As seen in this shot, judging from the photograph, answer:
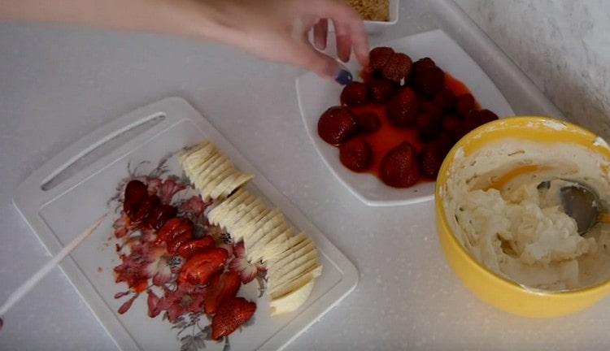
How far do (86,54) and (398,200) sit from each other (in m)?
0.61

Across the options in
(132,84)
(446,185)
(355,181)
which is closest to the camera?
(446,185)

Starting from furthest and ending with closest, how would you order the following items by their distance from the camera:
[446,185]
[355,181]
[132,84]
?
[132,84] → [355,181] → [446,185]

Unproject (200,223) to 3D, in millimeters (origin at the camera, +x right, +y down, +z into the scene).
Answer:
(-143, 65, 834)

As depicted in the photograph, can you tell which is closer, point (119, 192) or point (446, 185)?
point (446, 185)

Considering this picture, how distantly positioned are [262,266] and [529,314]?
32 cm

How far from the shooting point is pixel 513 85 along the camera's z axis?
92cm

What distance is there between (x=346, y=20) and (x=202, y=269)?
14.9 inches

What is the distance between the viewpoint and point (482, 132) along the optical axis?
0.72m

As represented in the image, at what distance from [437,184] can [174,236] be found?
13.8 inches

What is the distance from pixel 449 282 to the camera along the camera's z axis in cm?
77

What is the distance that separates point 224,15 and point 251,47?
5 centimetres

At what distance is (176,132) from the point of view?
36.7 inches

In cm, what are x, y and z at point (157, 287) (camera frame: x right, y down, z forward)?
(-19, 14, 79)

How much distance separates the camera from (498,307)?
69 centimetres

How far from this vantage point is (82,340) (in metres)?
0.77

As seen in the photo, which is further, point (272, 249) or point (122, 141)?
point (122, 141)

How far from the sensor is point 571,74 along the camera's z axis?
805 mm

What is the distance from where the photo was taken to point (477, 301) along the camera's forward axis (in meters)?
0.75

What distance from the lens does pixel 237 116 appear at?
95 cm

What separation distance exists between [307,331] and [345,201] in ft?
0.62

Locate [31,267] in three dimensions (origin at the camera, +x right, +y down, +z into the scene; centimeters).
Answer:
(-37, 12, 83)
